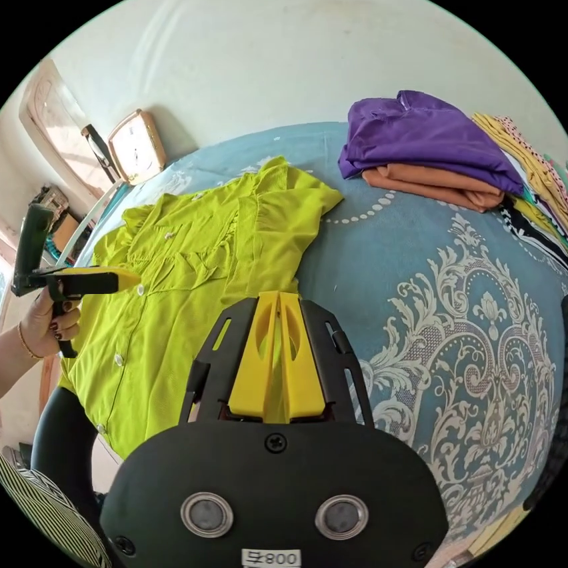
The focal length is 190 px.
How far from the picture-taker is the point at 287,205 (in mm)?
334

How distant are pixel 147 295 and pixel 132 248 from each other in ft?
0.811

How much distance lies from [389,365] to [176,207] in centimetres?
64.7

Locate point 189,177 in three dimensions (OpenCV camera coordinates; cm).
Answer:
(-37.5, -43.5, 63.0)

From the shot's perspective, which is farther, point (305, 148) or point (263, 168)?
point (305, 148)

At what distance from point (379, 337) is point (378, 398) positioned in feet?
0.239

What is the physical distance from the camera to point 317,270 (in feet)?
0.912

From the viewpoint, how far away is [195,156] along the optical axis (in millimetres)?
775

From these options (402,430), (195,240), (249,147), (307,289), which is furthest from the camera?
(249,147)

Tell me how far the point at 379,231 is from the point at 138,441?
0.548 meters

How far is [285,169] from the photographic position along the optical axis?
379 millimetres

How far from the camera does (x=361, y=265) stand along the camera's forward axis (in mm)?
265

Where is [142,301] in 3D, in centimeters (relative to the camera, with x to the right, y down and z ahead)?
(-30.6, 3.2, 33.3)

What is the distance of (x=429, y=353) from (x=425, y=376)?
1.13 inches

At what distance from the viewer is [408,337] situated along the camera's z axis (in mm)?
198

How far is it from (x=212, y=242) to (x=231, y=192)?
180 mm

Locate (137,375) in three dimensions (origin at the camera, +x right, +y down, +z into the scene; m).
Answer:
(-0.265, 0.160, 0.248)

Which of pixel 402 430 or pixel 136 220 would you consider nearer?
pixel 402 430

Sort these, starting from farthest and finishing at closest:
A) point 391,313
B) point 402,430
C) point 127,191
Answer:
point 127,191, point 391,313, point 402,430

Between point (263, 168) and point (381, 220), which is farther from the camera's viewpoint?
point (263, 168)

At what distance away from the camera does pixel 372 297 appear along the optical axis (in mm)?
236

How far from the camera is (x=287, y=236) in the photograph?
0.299 m

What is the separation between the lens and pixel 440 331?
7.41 inches
